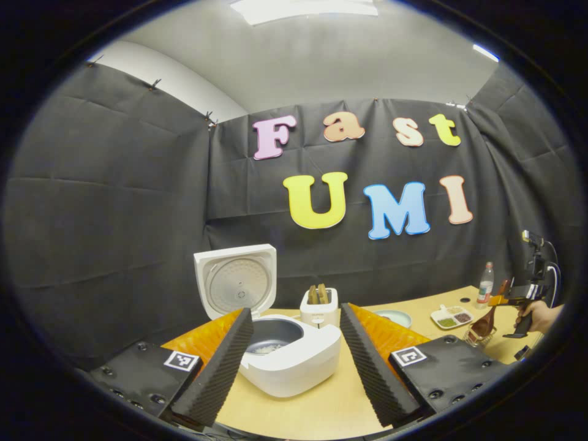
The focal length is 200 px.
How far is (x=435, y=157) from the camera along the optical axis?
0.898 meters

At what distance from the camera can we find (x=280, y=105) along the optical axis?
278.7 cm

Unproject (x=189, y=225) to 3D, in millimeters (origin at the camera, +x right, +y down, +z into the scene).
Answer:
(-637, 30, 1074)

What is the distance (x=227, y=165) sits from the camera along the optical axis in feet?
4.141

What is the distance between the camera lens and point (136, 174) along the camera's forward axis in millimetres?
708

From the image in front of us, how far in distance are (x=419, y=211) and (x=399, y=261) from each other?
1.096 ft

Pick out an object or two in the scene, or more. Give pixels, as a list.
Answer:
- chopstick holder (476,335)

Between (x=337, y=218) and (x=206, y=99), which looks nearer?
(x=337, y=218)

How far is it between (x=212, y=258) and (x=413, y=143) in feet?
4.056

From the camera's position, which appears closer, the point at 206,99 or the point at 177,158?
the point at 177,158

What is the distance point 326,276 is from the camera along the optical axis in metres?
1.021

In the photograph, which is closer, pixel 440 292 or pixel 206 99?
pixel 440 292

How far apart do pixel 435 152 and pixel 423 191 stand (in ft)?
1.048

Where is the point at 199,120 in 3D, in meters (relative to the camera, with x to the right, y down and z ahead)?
(-0.736, -0.889, 1.217)

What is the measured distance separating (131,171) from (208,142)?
2.607 feet

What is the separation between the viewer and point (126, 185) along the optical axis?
0.645 m

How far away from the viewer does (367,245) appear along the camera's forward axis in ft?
3.239

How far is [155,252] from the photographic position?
792 millimetres
